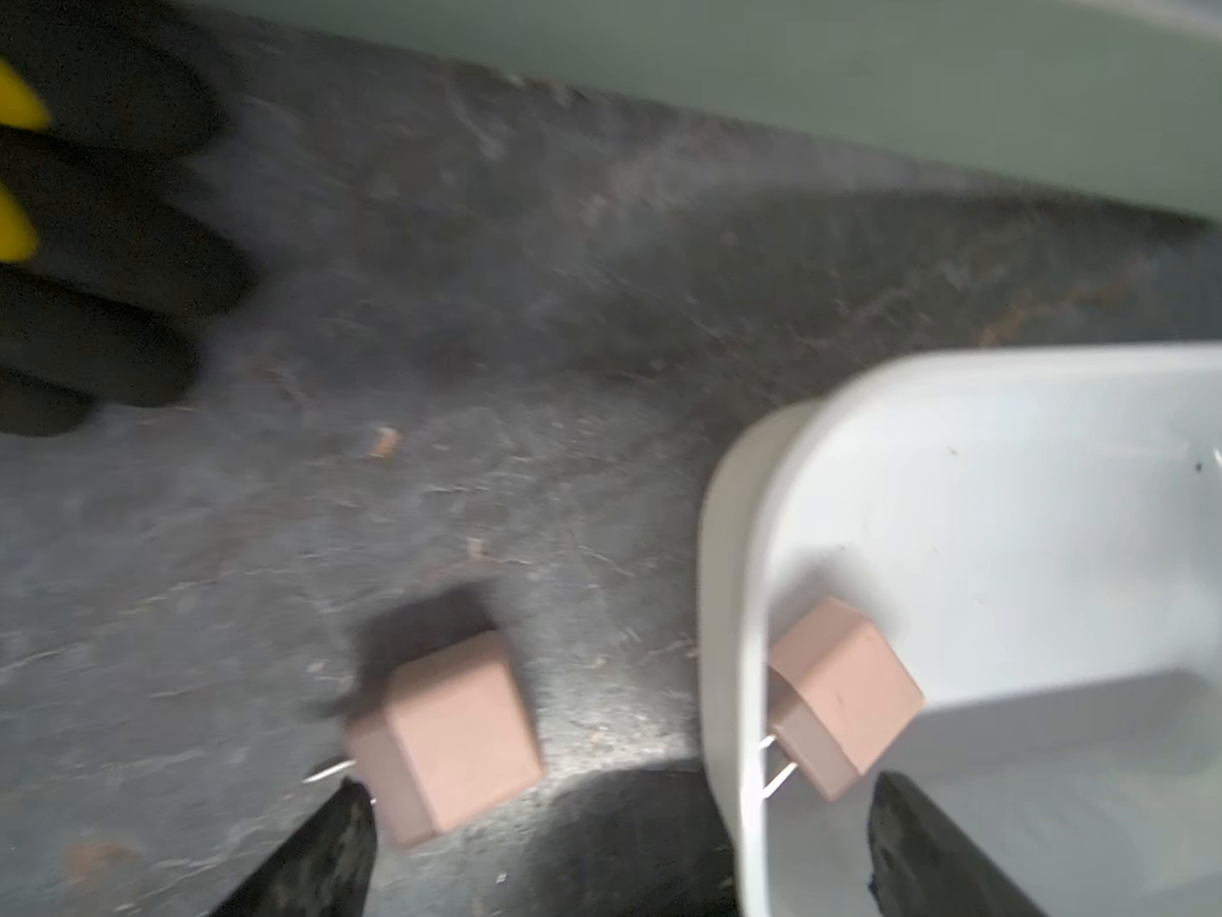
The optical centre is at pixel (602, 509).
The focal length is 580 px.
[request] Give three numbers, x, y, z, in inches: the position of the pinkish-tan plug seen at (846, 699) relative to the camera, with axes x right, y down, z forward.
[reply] (2.9, 2.2, 7.1)
